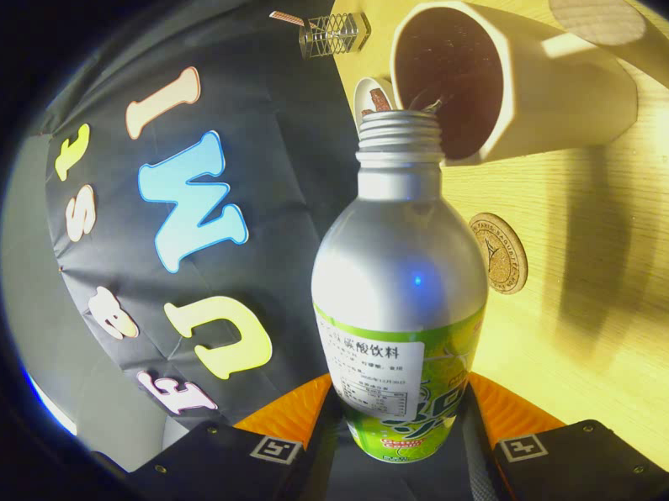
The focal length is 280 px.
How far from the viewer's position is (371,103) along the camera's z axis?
1.325ft

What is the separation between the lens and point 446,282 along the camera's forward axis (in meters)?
0.073

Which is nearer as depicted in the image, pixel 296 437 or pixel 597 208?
pixel 296 437

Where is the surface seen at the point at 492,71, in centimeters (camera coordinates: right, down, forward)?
(7.9, -12.2, 10.7)

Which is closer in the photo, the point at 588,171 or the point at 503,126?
the point at 503,126

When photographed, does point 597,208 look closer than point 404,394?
No

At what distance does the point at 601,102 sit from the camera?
0.057 m

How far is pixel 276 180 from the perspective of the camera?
25.22 inches

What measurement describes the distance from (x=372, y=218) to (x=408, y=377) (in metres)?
0.060

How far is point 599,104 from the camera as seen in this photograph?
0.058 m

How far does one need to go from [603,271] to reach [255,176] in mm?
679

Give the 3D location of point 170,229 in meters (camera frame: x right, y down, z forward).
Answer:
(-0.454, -0.069, 0.654)

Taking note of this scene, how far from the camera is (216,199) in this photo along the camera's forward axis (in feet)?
2.117

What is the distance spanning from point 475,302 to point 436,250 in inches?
0.93

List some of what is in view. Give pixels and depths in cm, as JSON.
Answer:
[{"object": "aluminium juice bottle", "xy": [400, 289], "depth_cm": 7.3}, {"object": "white cup", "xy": [521, 79], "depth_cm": 5.3}]

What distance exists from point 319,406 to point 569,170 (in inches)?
9.07

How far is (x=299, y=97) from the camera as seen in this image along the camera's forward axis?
1.964 feet

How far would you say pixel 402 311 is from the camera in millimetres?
73
